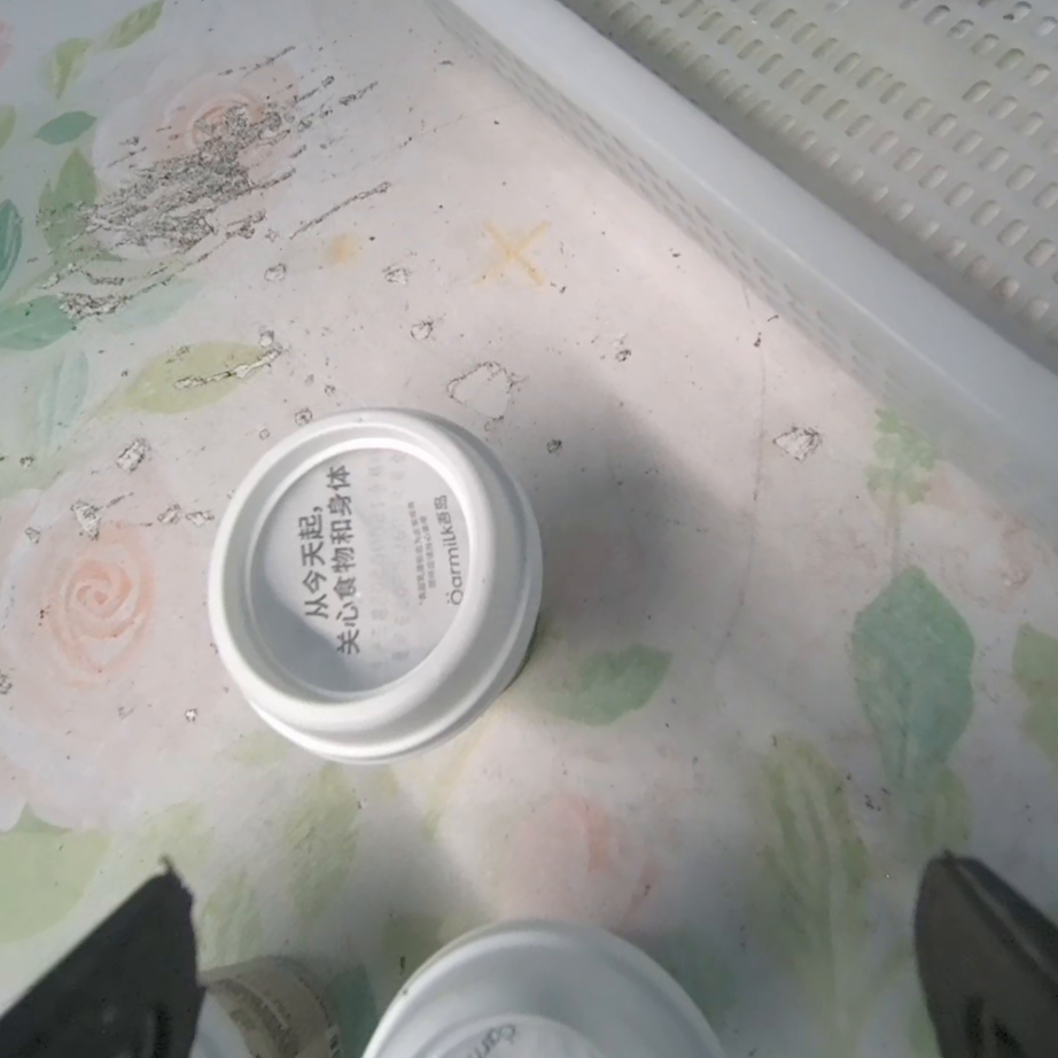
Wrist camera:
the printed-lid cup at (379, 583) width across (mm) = 69
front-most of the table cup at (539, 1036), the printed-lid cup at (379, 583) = table cup
